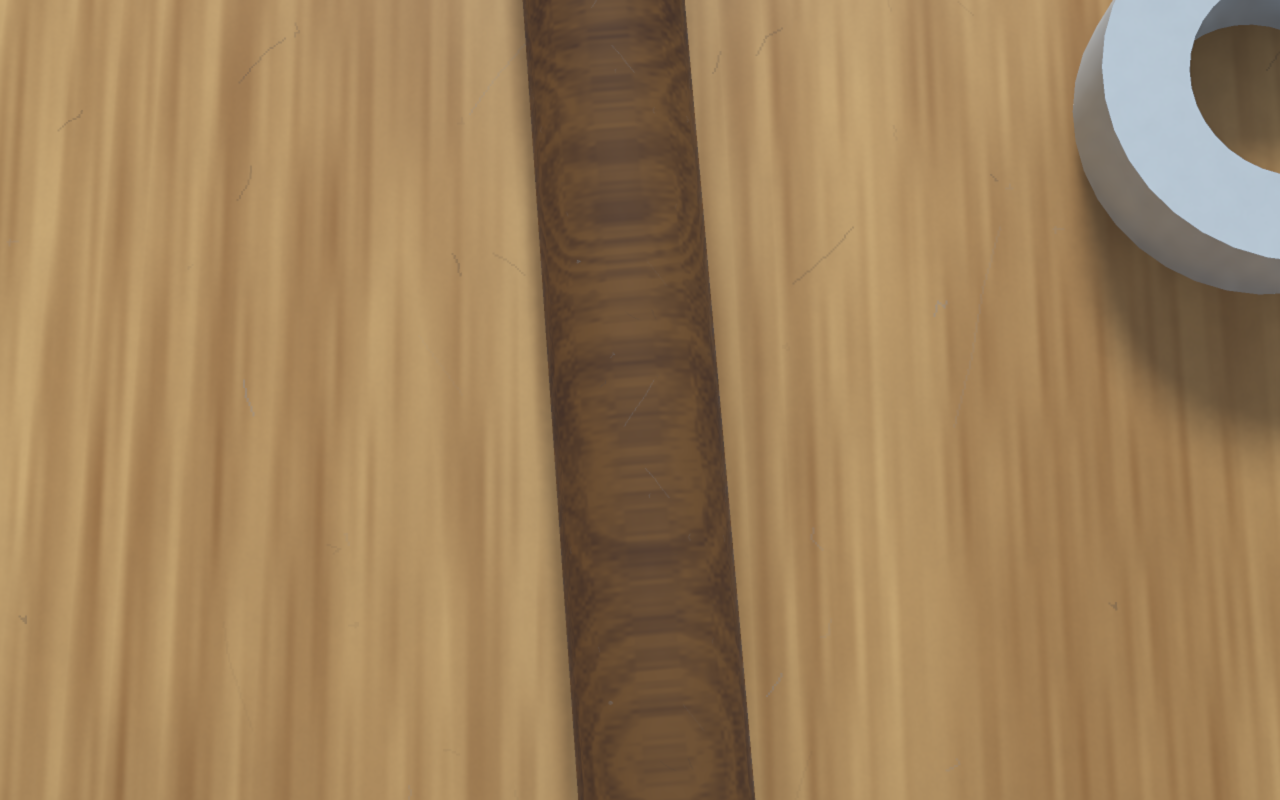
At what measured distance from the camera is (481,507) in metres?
0.28

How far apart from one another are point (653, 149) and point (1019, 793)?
11.0cm

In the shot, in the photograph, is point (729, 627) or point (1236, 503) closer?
point (729, 627)

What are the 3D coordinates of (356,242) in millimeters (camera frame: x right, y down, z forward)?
(-45, -25, 286)

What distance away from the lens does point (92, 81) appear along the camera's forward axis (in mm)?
291

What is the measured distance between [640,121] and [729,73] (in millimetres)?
34

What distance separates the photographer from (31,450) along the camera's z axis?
27.9 centimetres

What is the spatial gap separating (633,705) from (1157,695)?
82 mm

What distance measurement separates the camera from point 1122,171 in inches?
10.73

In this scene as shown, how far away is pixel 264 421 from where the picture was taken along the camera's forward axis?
28.0 centimetres

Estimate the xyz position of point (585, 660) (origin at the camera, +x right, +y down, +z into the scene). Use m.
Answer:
(-0.008, 0.036, 0.253)

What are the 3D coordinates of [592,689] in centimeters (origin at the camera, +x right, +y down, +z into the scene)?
(-0.7, 4.0, 25.1)

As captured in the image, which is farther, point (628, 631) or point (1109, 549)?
point (1109, 549)

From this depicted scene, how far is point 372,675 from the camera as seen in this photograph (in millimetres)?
272

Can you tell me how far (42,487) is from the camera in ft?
0.91

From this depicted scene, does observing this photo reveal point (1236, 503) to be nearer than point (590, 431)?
No

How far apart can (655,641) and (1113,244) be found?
0.10m

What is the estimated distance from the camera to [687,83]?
27.2 centimetres

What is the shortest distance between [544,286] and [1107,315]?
3.49 inches

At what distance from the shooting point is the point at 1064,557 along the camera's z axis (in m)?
0.28

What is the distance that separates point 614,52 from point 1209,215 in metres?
0.09
